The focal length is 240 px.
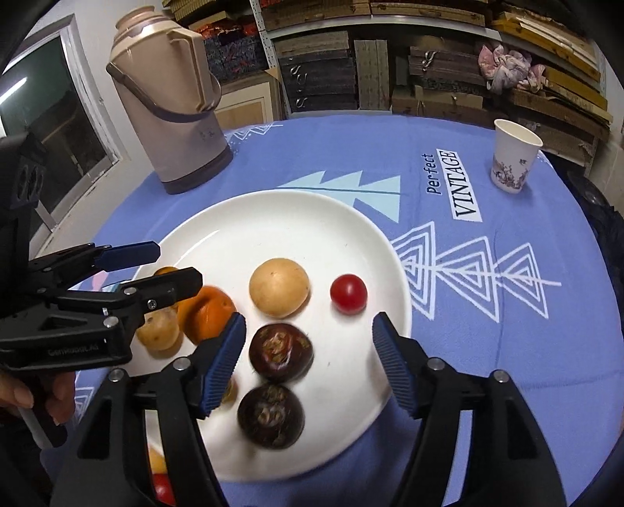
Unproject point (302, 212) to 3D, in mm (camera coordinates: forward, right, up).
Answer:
(231, -5, 44)

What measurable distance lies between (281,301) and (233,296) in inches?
2.48

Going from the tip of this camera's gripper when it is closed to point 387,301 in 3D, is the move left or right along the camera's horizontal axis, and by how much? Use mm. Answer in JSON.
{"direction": "right", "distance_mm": 53}

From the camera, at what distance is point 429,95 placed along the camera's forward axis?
83.3cm

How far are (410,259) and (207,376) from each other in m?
0.185

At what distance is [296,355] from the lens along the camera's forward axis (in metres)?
0.139

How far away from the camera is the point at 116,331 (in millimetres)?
68

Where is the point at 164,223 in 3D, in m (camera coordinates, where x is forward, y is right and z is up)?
(0.328, -0.227, 0.054)

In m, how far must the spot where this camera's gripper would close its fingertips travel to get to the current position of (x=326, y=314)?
0.051

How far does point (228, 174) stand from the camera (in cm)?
37.4

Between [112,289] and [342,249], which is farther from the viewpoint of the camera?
[112,289]

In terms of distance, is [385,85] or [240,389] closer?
[240,389]

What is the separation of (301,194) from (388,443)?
0.731 ft

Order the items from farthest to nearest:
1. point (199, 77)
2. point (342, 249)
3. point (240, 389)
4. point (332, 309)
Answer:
1. point (199, 77)
2. point (342, 249)
3. point (332, 309)
4. point (240, 389)

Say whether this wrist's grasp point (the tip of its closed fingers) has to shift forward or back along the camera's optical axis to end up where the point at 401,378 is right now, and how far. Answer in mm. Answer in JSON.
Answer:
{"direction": "back", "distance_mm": 53}

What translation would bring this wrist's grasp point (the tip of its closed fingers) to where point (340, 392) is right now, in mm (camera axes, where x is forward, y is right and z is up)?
(4, 19, -49)

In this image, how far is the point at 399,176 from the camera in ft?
0.923

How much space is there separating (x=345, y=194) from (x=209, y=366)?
0.246 metres

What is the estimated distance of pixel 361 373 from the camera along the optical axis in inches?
5.34

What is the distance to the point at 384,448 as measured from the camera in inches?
4.36

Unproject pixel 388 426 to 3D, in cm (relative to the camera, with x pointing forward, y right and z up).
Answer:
(12.0, 5.2, -10.9)

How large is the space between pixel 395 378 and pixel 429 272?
133mm

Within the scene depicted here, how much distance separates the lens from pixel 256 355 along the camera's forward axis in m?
0.143

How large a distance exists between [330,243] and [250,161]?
263 millimetres

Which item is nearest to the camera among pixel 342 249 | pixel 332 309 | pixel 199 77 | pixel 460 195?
pixel 332 309

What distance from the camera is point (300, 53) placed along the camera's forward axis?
0.884 metres

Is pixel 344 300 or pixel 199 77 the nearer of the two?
pixel 344 300
